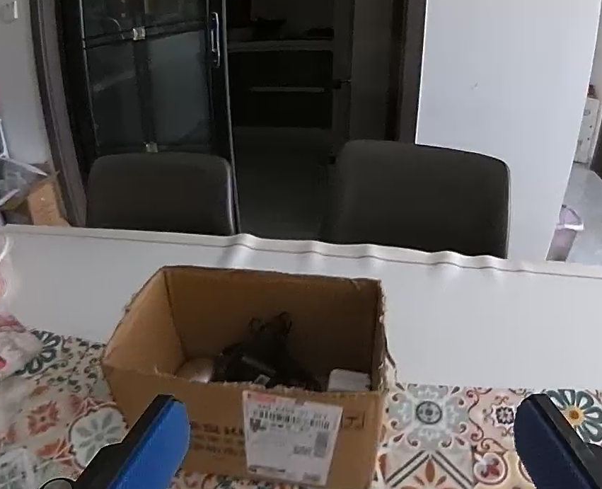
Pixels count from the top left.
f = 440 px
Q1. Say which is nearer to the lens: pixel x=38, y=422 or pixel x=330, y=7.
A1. Pixel x=38, y=422

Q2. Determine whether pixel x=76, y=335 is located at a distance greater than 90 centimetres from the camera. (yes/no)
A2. No

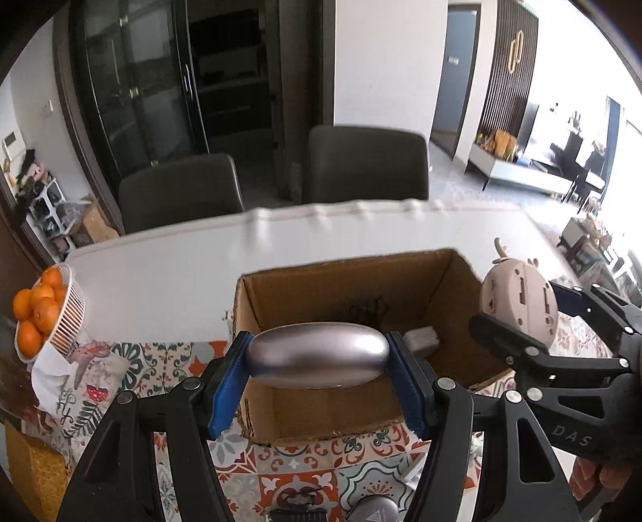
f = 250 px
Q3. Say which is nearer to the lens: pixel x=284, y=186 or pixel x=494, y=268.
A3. Pixel x=494, y=268

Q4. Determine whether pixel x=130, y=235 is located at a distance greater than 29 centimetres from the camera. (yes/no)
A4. Yes

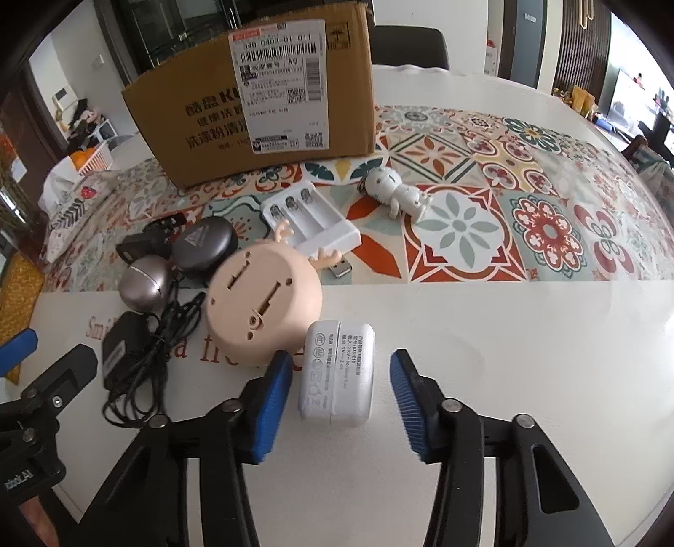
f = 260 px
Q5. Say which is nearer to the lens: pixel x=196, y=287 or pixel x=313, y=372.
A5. Pixel x=313, y=372

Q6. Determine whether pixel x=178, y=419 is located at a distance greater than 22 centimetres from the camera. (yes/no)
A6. No

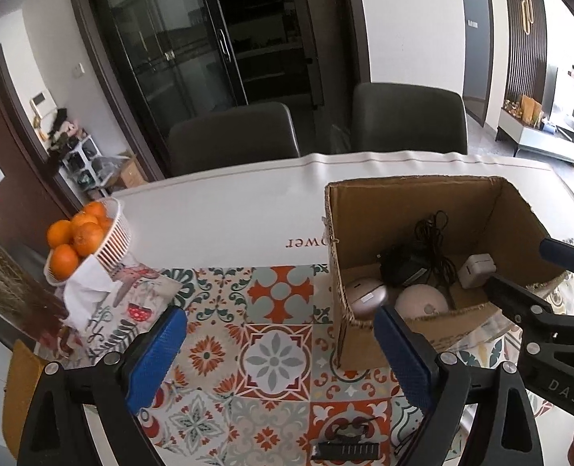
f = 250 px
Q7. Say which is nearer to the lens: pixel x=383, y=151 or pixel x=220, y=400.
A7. Pixel x=220, y=400

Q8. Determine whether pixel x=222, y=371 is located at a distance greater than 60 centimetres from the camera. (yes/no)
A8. No

